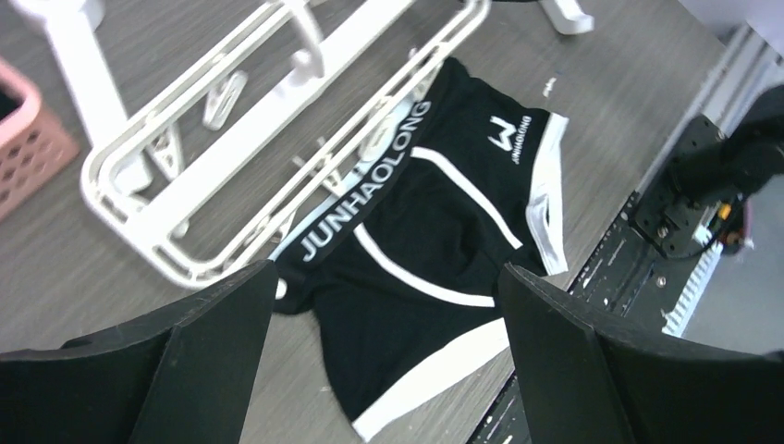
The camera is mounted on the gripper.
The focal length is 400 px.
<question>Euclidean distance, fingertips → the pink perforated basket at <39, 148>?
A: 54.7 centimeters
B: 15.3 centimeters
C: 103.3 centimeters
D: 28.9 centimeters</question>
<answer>D</answer>
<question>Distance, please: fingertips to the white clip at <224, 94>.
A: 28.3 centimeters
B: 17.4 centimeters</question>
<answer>A</answer>
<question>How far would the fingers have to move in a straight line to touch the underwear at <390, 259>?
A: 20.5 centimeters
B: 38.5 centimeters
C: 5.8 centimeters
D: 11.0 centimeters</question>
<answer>A</answer>
